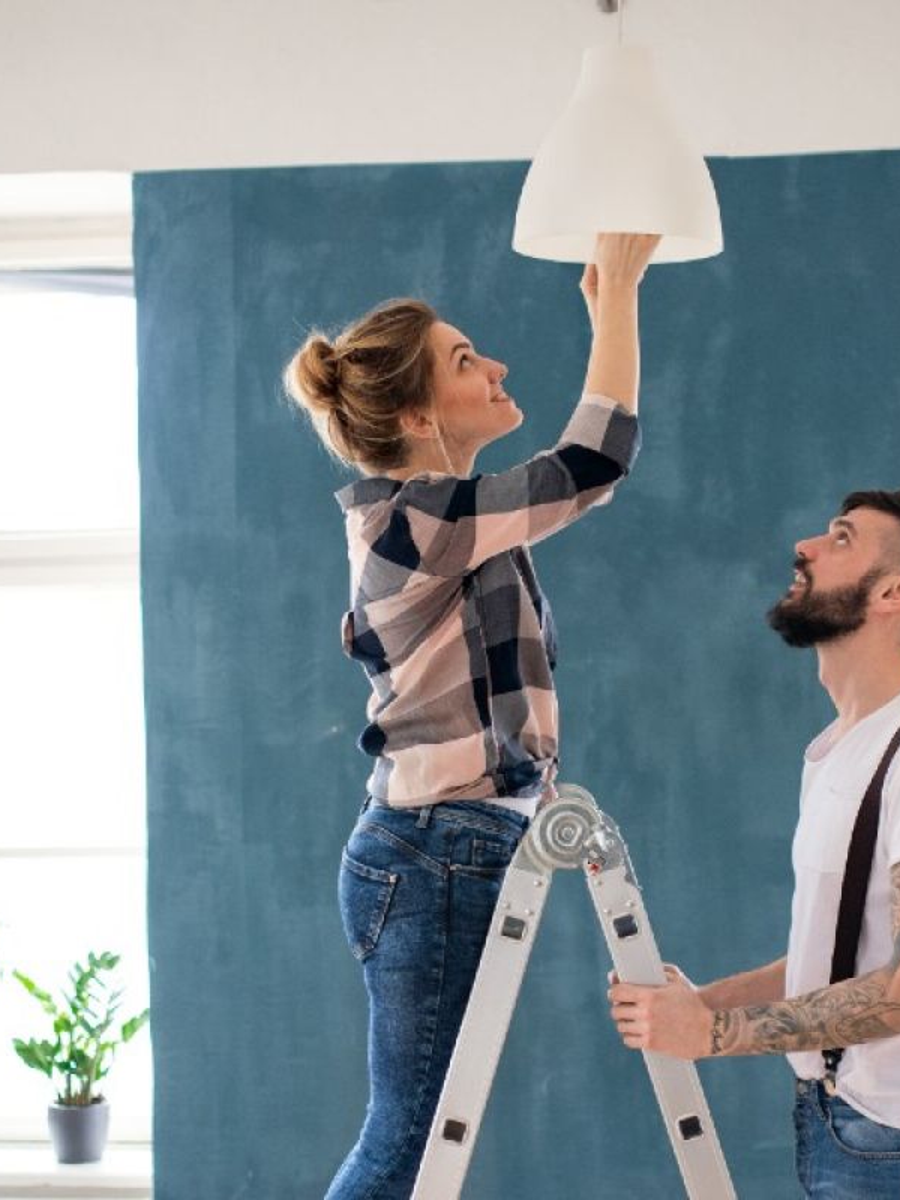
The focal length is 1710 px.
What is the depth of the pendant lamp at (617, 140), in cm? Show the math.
Endpoints: (593, 48), (593, 260)
Actual span ≈ 20.7 cm
Span in pixels = 260 - 48 = 212 px
Depth = focal length × actual span / span in pixels = 1710 × 20.7 / 212 = 167.0 cm
